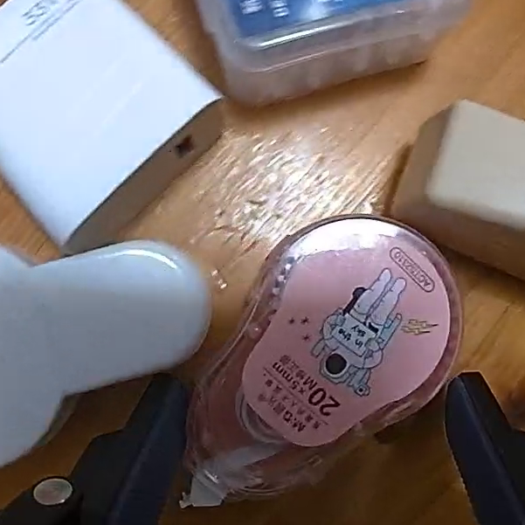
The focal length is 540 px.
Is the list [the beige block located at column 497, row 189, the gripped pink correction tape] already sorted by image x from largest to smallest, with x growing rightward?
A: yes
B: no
A: yes
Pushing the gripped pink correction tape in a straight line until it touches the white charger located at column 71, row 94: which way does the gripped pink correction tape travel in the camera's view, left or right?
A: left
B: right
A: left
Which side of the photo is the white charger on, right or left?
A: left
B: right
A: left
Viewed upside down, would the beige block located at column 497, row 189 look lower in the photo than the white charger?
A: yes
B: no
B: no
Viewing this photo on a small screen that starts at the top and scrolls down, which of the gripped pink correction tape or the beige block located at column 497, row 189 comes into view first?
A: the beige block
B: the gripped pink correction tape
A: the beige block
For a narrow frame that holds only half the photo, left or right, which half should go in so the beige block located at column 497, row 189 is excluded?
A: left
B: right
A: left
